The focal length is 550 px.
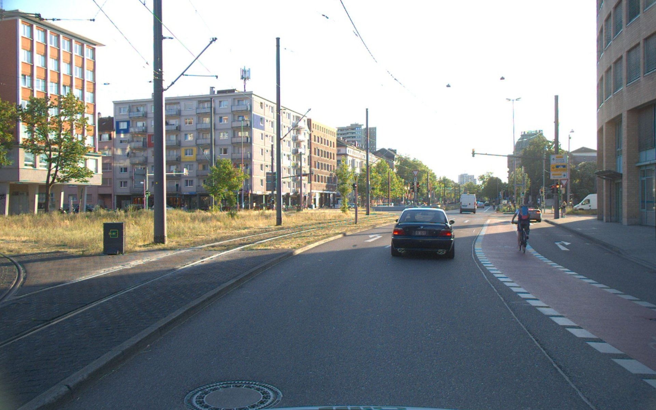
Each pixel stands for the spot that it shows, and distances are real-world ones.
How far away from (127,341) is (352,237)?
19265 millimetres

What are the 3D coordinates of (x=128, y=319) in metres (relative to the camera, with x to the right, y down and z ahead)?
(-2.60, 1.43, 7.02)

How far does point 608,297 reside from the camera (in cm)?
961

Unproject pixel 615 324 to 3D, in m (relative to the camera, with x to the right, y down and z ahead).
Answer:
(3.77, 1.56, 7.38)

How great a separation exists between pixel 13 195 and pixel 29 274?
67.2 m

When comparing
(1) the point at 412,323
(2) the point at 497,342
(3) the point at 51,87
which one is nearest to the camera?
(2) the point at 497,342

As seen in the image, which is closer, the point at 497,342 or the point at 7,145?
the point at 497,342

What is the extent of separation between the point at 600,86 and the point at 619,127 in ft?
17.5

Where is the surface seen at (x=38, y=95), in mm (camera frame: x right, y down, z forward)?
(-35431, -12226, 66332)

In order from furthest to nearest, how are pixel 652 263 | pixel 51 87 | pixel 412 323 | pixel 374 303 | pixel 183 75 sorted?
pixel 51 87, pixel 183 75, pixel 652 263, pixel 374 303, pixel 412 323

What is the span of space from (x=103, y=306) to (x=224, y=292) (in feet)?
5.98

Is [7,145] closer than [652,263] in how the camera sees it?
No

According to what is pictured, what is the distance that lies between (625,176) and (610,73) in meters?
8.43

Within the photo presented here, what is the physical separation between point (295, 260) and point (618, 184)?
3240 centimetres

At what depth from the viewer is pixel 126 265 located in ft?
44.7

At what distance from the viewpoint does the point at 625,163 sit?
114 ft

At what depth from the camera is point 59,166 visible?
60020mm

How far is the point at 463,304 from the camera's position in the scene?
8.61 metres

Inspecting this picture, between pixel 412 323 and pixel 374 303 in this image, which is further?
pixel 374 303

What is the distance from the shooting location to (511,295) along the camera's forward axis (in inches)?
382

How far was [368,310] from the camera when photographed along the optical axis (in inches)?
320

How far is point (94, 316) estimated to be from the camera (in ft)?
24.5

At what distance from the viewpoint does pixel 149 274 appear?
39.1 feet
